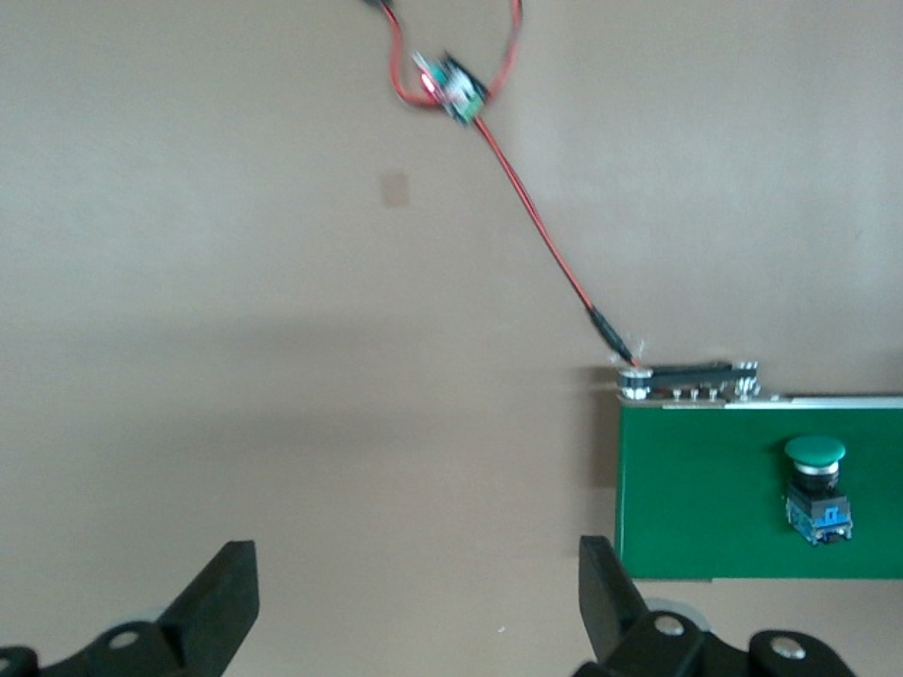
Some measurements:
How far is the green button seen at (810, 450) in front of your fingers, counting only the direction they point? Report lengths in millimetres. ~257 millimetres
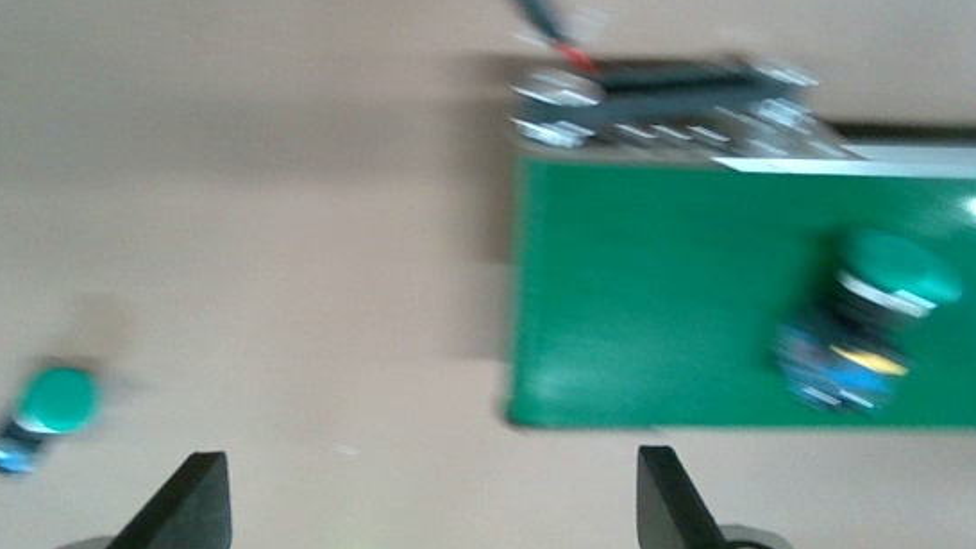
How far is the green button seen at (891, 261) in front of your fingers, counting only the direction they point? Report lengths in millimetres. ~124 millimetres
